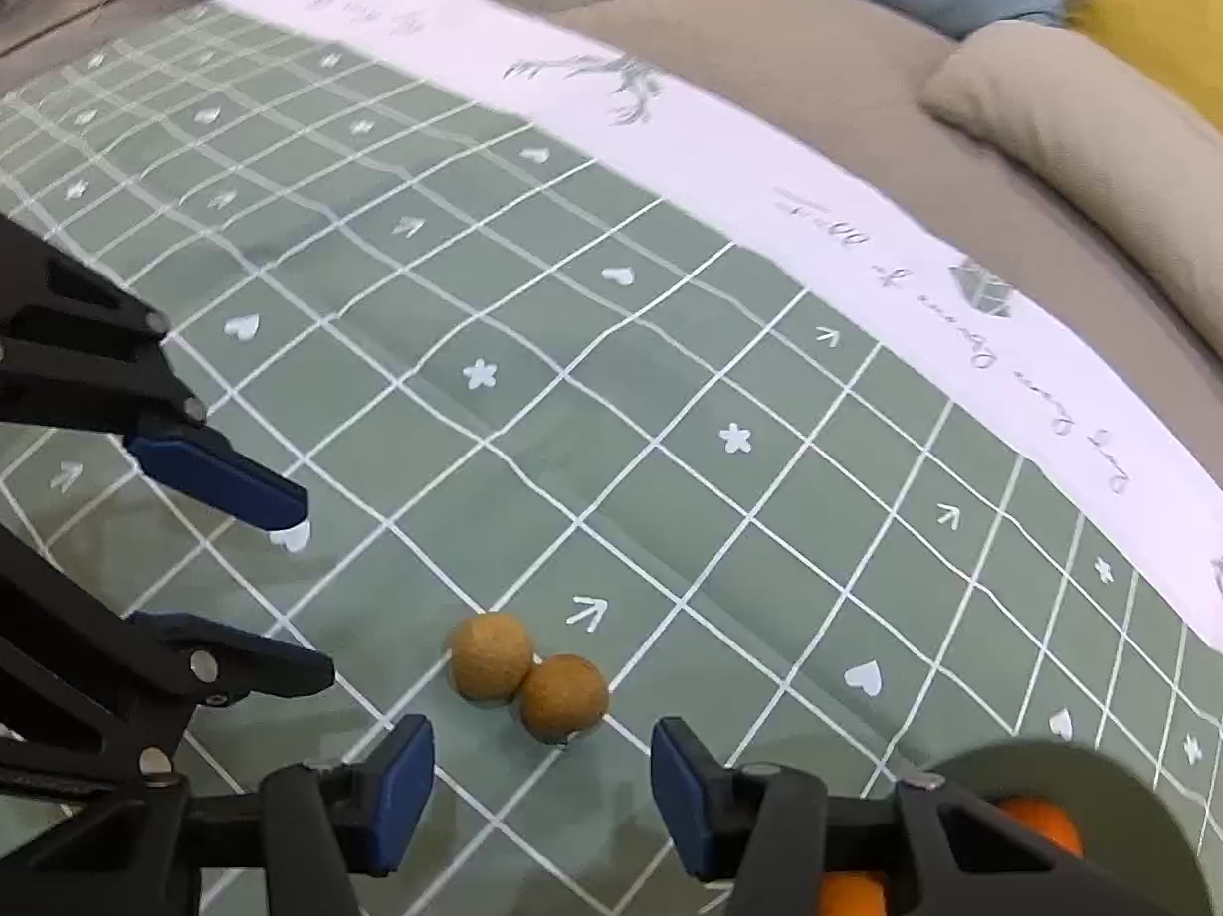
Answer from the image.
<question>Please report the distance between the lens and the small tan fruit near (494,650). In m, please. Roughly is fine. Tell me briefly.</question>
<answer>In camera coordinates, the small tan fruit near (494,650) has a depth of 0.22 m.</answer>
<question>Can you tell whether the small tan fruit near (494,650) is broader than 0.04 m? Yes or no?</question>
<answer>no</answer>
